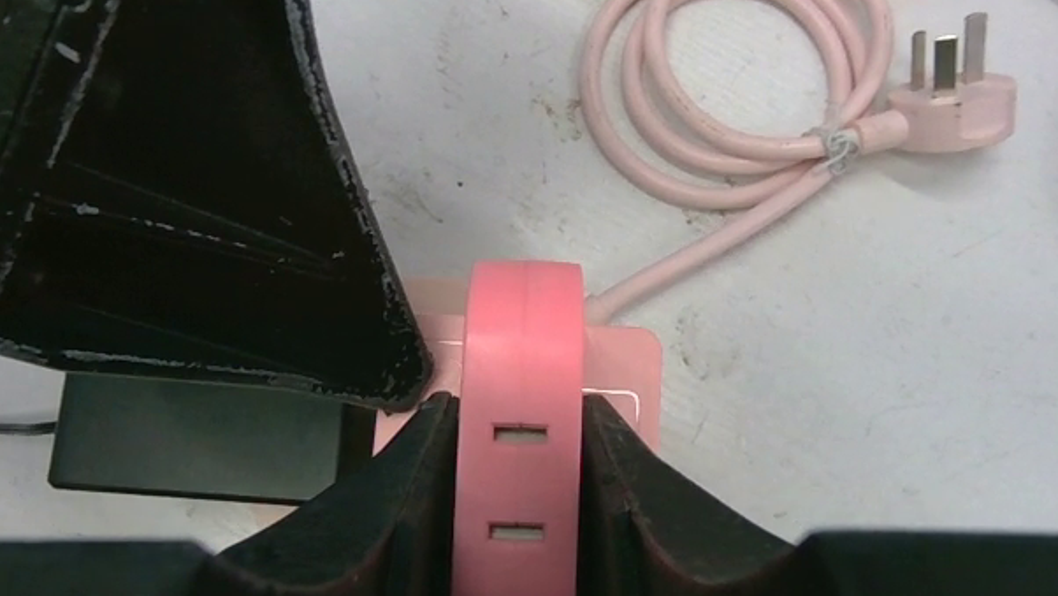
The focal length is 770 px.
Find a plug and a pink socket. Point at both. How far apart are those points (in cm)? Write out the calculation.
Plug: at (955, 111), depth: about 23.7 cm
Pink socket: at (526, 306), depth: about 10.6 cm
Gap across the image: about 14.7 cm
Depth gap = 23.7 - 10.6 = 13.1 cm
Total distance = sqrt(gap across the image^2 + depth gap^2) = sqrt(14.7^2 + 13.1^2) = 19.7 cm
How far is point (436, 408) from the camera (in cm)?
12.8
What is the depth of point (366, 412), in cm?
18.2
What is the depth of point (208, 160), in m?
0.113
